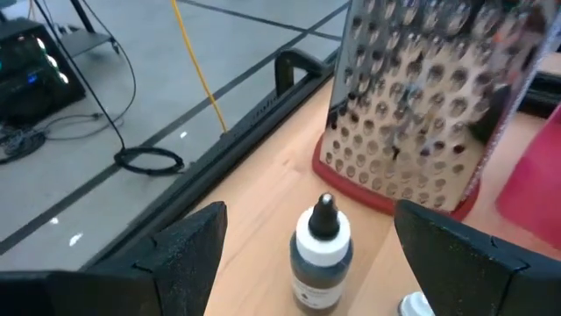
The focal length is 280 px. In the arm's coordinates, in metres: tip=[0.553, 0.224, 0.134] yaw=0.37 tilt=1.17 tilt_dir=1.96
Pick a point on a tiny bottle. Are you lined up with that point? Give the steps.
Tiny bottle: at (320, 240)
Going straight down, the gripper lands at: (306, 269)
Offset right in the image ≈ 0.007 m
Offset up in the image ≈ 0.007 m
Image right, in the arm's axes = (cos(yaw), sin(yaw)) = (cos(0.37), sin(0.37)) = (0.932, 0.362)
Image up, in the arm's axes = (-sin(yaw), cos(yaw)) = (-0.362, 0.932)
Move = offset right × image right + offset up × image up = 0.007 × (0.932, 0.362) + 0.007 × (-0.362, 0.932) = (0.004, 0.009) m
Goal = tip + move = (0.553, 0.224) + (0.004, 0.009) = (0.557, 0.233) m
Length of the move = √(0.004² + 0.009²) = 0.010 m
Lined up (within 0.02 m)? 0.010 < 0.02, so yes
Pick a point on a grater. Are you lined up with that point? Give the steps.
Grater: at (439, 57)
Going straight down, the gripper lands at: (306, 269)
Offset right in the image ≈ 0.081 m
Offset up in the image ≈ 0.094 m
Image right, in the arm's axes = (cos(yaw), sin(yaw)) = (cos(0.37), sin(0.37)) = (0.932, 0.362)
Image up, in the arm's axes = (-sin(yaw), cos(yaw)) = (-0.362, 0.932)
Move = offset right × image right + offset up × image up = 0.081 × (0.932, 0.362) + 0.094 × (-0.362, 0.932) = (0.041, 0.117) m
Goal = tip + move = (0.553, 0.224) + (0.041, 0.117) = (0.594, 0.341) m
Length of the move = √(0.041² + 0.117²) = 0.124 m
Lined up (within 0.02 m)? 0.124 ≥ 0.02, so no
